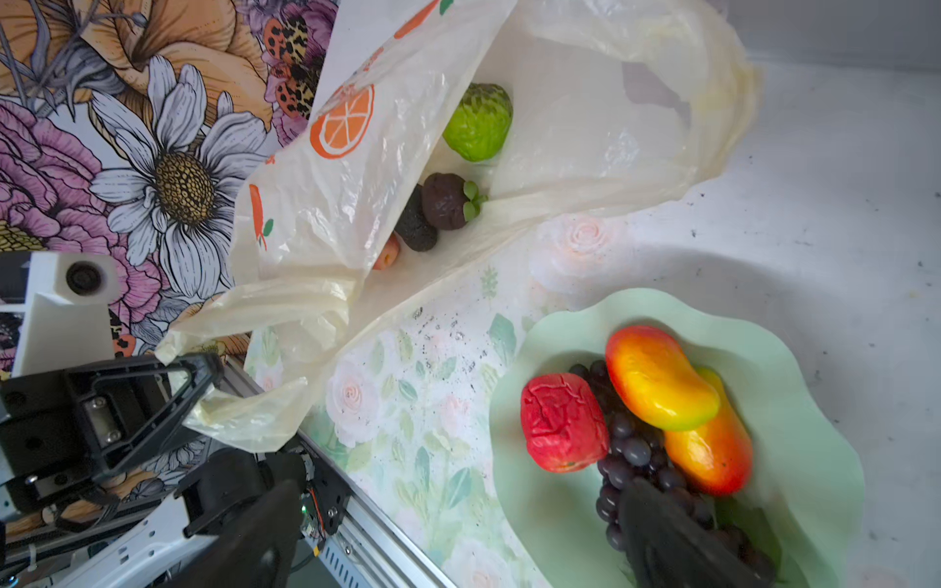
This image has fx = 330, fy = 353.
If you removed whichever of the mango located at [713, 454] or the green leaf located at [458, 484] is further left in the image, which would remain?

The mango.

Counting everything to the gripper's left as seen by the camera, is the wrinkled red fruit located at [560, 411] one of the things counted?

No.

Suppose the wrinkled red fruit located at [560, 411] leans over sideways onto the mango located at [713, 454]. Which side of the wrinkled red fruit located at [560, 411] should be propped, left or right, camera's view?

Right.

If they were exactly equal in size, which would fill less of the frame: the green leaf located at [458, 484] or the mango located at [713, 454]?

The green leaf.

